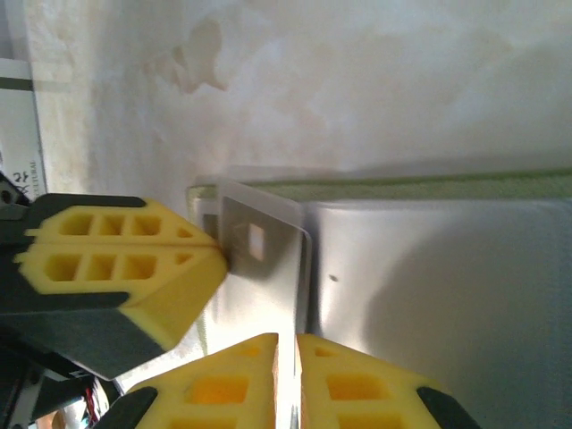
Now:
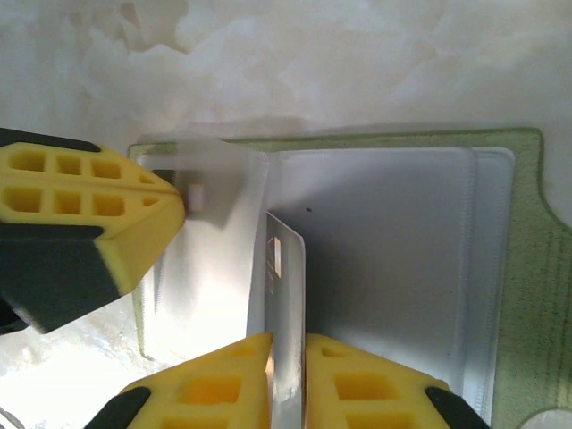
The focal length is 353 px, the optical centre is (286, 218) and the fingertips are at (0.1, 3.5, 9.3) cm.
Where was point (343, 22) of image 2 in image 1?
[375, 27]
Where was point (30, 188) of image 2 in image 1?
[72, 254]
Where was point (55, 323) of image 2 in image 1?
[113, 372]
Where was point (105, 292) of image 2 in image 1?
[148, 349]
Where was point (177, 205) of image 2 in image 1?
[213, 259]
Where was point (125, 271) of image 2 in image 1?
[162, 330]
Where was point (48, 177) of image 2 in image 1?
[90, 240]
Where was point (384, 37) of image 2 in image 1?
[429, 36]
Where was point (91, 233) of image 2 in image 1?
[117, 300]
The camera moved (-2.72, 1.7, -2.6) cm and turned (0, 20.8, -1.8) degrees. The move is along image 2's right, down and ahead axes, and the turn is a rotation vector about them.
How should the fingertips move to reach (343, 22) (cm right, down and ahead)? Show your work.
Same point in image 1: (375, 27)
Lens distortion: small
Corrected for the turn = (375, 27) rotated by (0, -20.8, 1.8) degrees = (251, 33)
Parallax in x = 251 - 343 = -92 px
Pixels from centre = 251 - 286 = -35 px
Depth = (focal length * move right - pixels from centre * move ahead) / parallax = (353 * (-2.72) - (-35) * (-2.6)) / (-92) = (-960.16 - 91) / (-92) = -1051.16 / (-92) = 11.4 cm
Right of the camera = (x - centre x) * depth / focal length = (343 - 286) * 11.4 / 353 = 1.8 cm
Down from the camera = (y - centre y) * depth / focal length = (22 - 218) * 11.4 / 353 = -6.3 cm
From the fingertips = (right, down, depth) - fingertips = (1.8, -6.3, 11.4) - (0.1, 3.5, 9.3) = (1.7, -9.8, 2.1) cm
Is that point where the fingertips would close? no
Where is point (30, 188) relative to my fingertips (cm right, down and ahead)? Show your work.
Same point in image 1: (72, 254)
Lens distortion: small
Corrected for the turn = (72, 254) rotated by (0, -20.8, 1.8) degrees = (-168, 256)
Parallax in x = -168 - 30 = -198 px
Pixels from centre = -168 - 286 = -454 px
Depth = (focal length * move right - pixels from centre * move ahead) / parallax = (353 * (-2.72) - (-454) * (-2.6)) / (-198) = (-960.16 - 1180.4) / (-198) = -2140.56 / (-198) = 10.8 cm
Right of the camera = (x - centre x) * depth / focal length = (30 - 286) * 10.8 / 353 = -7.8 cm
Down from the camera = (y - centre y) * depth / focal length = (188 - 218) * 10.8 / 353 = -0.9 cm
From the fingertips = (right, down, depth) - fingertips = (-7.8, -0.9, 10.8) - (0.1, 3.5, 9.3) = (-7.9, -4.4, 1.5) cm
Is that point where the fingertips would close? no
